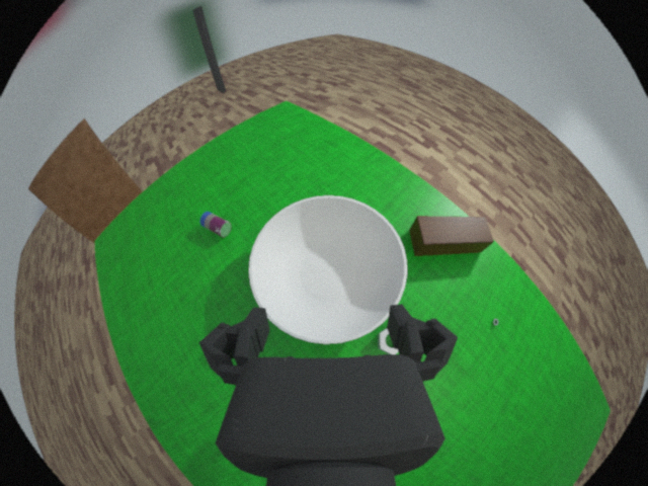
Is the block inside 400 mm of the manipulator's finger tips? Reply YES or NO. YES.
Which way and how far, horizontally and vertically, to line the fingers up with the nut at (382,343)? 65 mm to the right, 88 mm down.
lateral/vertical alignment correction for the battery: 168 mm to the left, 31 mm up.
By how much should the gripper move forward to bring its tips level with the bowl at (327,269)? 145 mm.
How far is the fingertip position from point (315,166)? 309 mm.
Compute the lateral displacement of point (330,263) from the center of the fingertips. 5 mm to the right.
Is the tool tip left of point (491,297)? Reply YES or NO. YES.
